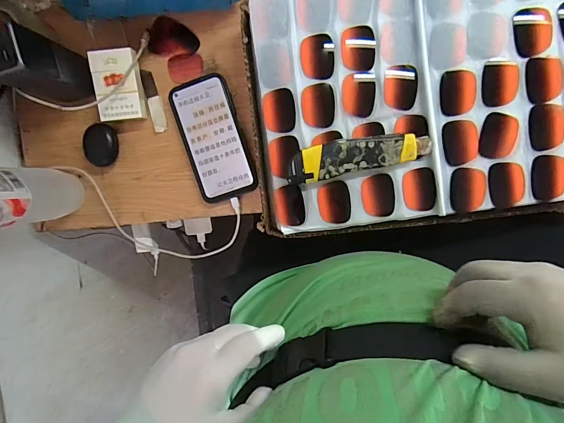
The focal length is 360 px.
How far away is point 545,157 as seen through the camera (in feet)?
1.261

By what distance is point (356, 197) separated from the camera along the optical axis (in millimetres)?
410

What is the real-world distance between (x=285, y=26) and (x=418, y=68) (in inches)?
6.08

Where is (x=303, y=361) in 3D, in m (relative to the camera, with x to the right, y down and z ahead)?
(0.018, 0.126, 0.299)

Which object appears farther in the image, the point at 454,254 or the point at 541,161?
the point at 454,254

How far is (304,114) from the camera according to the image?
40.5cm

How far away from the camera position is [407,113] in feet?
1.309

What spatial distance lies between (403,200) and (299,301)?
0.165 m

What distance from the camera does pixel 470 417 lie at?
21.7cm

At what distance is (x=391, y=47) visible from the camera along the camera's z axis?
0.393 meters

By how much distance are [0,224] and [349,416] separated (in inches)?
16.53

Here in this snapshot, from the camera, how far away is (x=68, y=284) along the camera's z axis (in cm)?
62.1

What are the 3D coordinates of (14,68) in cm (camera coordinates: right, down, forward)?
(-28.8, -15.4, 38.3)

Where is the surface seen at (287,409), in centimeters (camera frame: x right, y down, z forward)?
(0.4, 13.1, 23.4)

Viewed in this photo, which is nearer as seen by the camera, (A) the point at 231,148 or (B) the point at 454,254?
(A) the point at 231,148

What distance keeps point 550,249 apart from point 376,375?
473mm

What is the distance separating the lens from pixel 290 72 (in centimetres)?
40.0

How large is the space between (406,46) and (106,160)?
1.356ft

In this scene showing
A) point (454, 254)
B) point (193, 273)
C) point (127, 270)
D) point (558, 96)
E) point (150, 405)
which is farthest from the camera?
point (193, 273)

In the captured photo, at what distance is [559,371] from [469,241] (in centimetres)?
45.2

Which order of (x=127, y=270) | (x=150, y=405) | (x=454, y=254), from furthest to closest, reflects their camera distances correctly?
(x=127, y=270), (x=454, y=254), (x=150, y=405)

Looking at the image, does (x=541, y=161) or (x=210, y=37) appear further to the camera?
(x=210, y=37)

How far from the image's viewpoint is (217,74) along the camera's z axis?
47.8 centimetres
